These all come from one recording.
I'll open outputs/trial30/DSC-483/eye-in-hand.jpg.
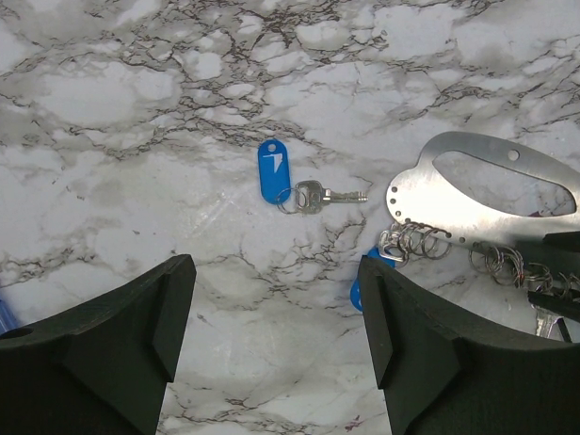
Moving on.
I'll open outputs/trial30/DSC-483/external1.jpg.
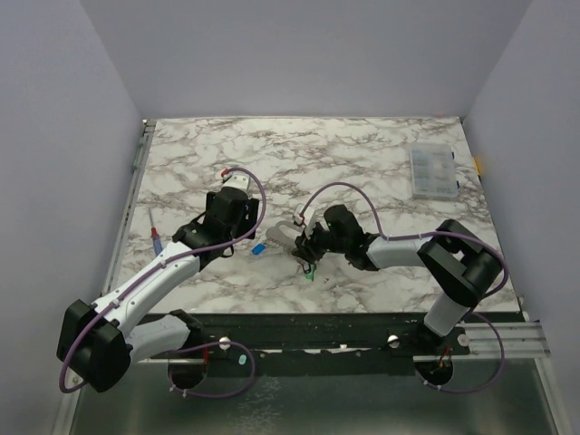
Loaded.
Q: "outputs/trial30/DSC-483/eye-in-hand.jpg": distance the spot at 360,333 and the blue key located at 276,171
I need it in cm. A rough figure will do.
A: 13 cm
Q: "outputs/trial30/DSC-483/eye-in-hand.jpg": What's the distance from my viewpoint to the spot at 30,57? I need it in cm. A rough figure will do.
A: 30 cm
